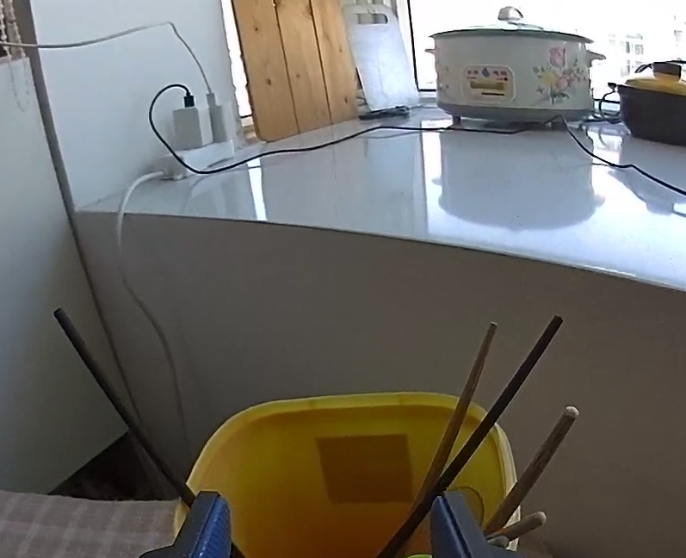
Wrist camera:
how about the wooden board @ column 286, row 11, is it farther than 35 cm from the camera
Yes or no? yes
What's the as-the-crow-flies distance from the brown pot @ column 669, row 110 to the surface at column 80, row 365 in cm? Taking depth into account, the brown pot @ column 669, row 110 and the surface at column 80, row 365 are 85.7 cm apart.
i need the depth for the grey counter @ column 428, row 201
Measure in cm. Seen from the camera, the grey counter @ column 428, row 201 lies at a depth of 40.0 cm.
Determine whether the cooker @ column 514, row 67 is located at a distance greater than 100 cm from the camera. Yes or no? no
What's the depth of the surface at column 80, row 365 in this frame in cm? Looking through the camera, the surface at column 80, row 365 is about 58.8 cm away.
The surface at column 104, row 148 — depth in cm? The distance between the camera and the surface at column 104, row 148 comes out to 56.6 cm.
